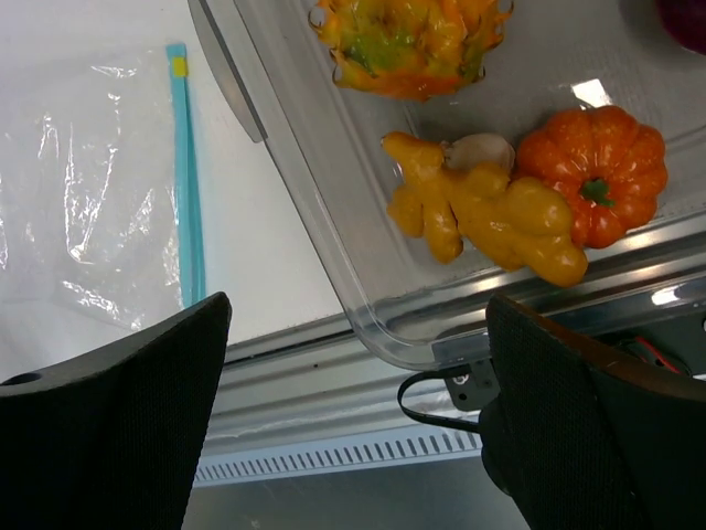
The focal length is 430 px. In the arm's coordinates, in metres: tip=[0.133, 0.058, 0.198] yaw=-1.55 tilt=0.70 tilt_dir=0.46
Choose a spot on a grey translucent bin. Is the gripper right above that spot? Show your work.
Grey translucent bin: at (331, 237)
Spot straight below the gripper: (433, 236)
Gap right in the image ≈ -0.054 m
Gap up in the image ≈ 0.004 m
Image right, in the arm's axes = (cos(yaw), sin(yaw)) = (cos(-1.55), sin(-1.55)) = (0.021, -1.000)
Image up, in the arm's axes = (-sin(yaw), cos(yaw)) = (1.000, 0.021)
Move = gap right × image right + gap up × image up = -0.054 × (0.021, -1.000) + 0.004 × (1.000, 0.021) = (0.003, 0.054) m
Goal = tip + move = (0.133, 0.058) + (0.003, 0.054) = (0.136, 0.112) m
Distance to move = √(0.003² + 0.054²) = 0.054 m
Lined up (within 0.02 m)? 0.054 ≥ 0.02, so no
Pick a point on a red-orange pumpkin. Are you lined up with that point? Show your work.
Red-orange pumpkin: at (596, 189)
Spot straight below the gripper: (433, 236)
Gap right in the image ≈ 0.090 m
Gap up in the image ≈ 0.035 m
Image right, in the arm's axes = (cos(yaw), sin(yaw)) = (cos(-1.55), sin(-1.55)) = (0.021, -1.000)
Image up, in the arm's axes = (-sin(yaw), cos(yaw)) = (1.000, 0.021)
Move = gap right × image right + gap up × image up = 0.090 × (0.021, -1.000) + 0.035 × (1.000, 0.021) = (0.037, -0.089) m
Goal = tip + move = (0.133, 0.058) + (0.037, -0.089) = (0.170, -0.031) m
Distance to move = √(0.037² + (-0.089)²) = 0.096 m
Lined up (within 0.02 m)? 0.096 ≥ 0.02, so no
